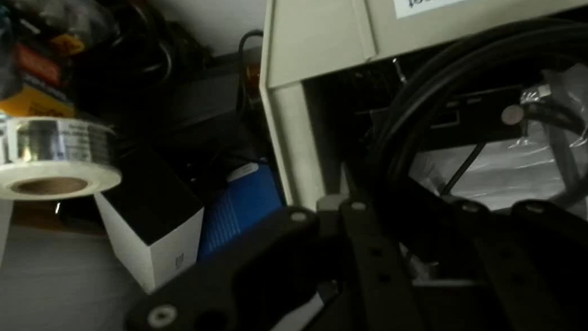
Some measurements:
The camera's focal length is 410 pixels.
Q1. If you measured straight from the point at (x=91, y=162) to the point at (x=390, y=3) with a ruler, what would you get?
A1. 0.149 m.

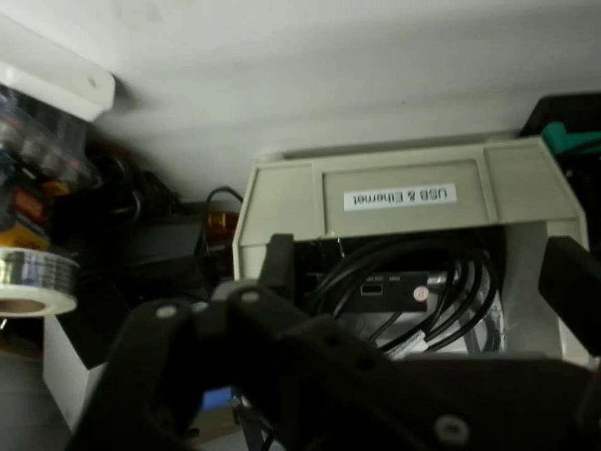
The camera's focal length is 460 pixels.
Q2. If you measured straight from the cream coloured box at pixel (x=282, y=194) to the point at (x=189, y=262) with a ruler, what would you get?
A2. 0.134 m.

